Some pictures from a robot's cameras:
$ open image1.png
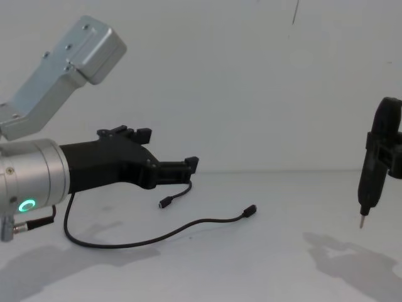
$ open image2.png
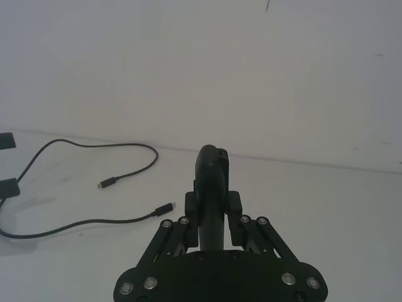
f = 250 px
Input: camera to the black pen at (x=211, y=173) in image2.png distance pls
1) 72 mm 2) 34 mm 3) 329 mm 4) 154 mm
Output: 4
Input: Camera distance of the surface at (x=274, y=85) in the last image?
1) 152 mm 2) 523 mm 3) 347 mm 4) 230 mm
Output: 2
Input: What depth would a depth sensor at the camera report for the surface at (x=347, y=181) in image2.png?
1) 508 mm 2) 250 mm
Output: 1
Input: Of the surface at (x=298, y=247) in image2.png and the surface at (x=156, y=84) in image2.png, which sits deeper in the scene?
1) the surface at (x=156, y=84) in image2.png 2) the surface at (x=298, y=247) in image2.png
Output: 1
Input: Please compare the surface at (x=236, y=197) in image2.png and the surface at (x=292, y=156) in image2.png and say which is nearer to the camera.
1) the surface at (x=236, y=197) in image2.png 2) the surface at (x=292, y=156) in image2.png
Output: 1
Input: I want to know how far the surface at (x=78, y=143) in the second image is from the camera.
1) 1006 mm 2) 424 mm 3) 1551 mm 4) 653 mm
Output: 4
